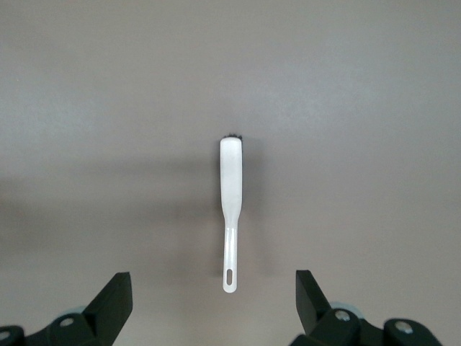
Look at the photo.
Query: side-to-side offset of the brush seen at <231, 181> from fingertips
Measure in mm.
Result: 13 mm right
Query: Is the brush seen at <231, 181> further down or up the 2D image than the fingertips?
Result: up
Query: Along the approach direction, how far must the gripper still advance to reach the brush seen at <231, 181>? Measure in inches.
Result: 14.3 in
